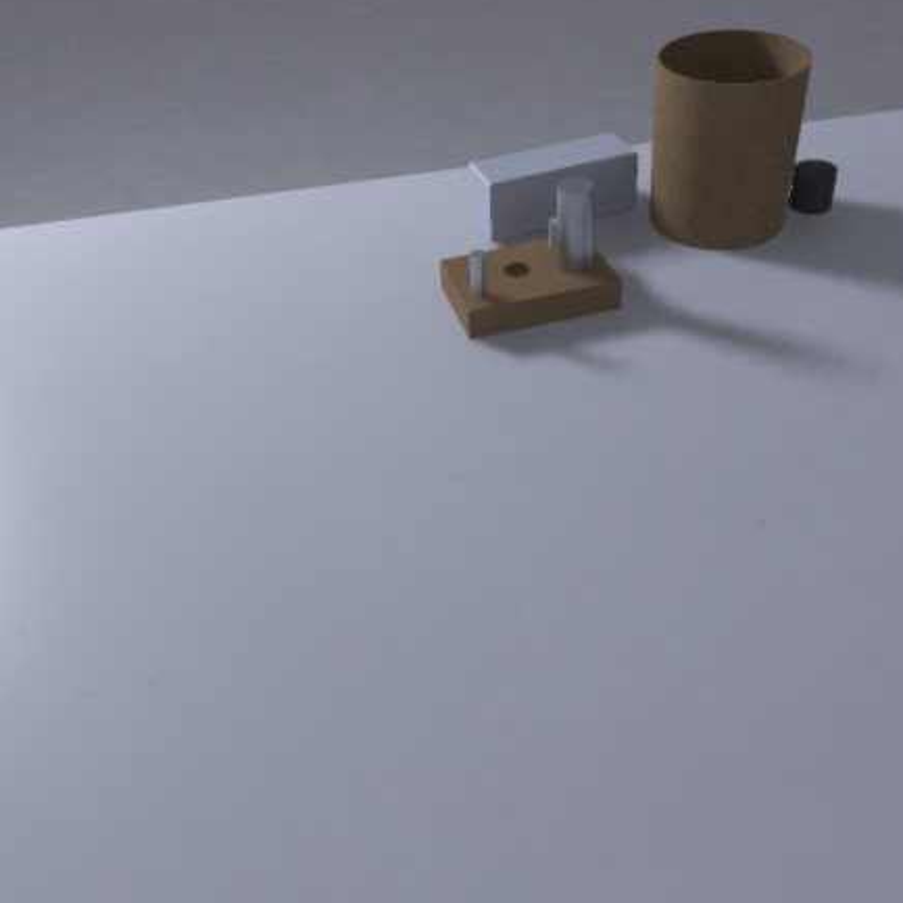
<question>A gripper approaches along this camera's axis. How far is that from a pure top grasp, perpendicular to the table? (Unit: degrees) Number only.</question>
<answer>50</answer>
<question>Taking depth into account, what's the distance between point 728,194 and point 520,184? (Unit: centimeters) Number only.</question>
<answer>10.7</answer>
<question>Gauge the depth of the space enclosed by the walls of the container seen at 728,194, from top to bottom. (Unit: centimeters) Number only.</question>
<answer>8.3</answer>
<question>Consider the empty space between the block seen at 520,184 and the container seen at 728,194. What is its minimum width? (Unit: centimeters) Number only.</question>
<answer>0.7</answer>
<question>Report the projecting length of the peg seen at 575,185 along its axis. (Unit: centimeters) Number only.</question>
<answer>4.4</answer>
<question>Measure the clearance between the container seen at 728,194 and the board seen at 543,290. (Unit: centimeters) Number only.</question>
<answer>4.8</answer>
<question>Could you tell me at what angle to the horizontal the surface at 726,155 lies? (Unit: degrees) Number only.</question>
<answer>89</answer>
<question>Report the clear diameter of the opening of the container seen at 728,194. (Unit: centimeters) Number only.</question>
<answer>7.2</answer>
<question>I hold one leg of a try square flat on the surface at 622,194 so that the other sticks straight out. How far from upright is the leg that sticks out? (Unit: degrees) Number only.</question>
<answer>90</answer>
